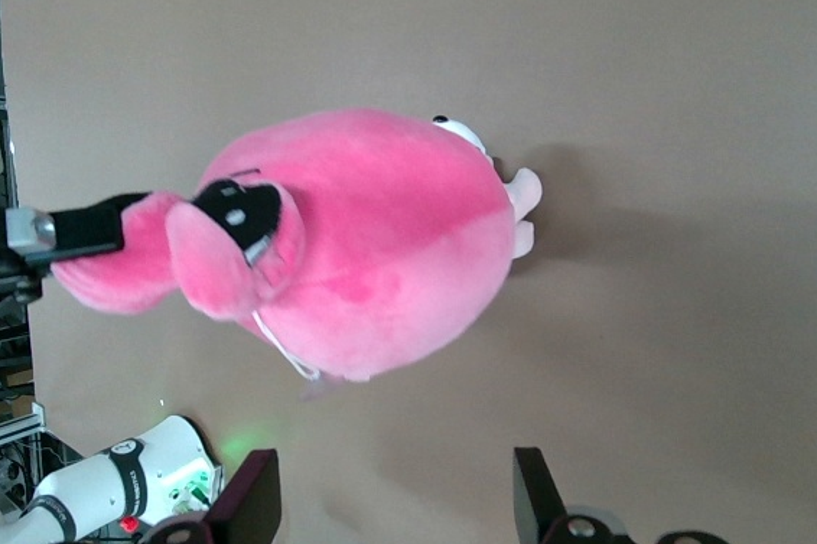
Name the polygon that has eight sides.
An octagon
How far ahead along the tool axis is the toy at (358, 244) from the TCP? Measure in mm. Roughly is fine.
That'd be 142mm.
The toy at (358, 244): lateral and vertical shift needed to align the TCP? Measure in mm. Roughly is fine.
Shift 27mm to the left and 55mm up.
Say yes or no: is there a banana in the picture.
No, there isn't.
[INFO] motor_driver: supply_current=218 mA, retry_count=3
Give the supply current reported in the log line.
218 mA
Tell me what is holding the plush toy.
A black gripper at the left
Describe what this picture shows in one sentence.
A pink plush toy with white eyes is held by a black gripper over a plain beige surface, with part of a white robot arm at the lower left and dark gripper fingers along the bottom edge.
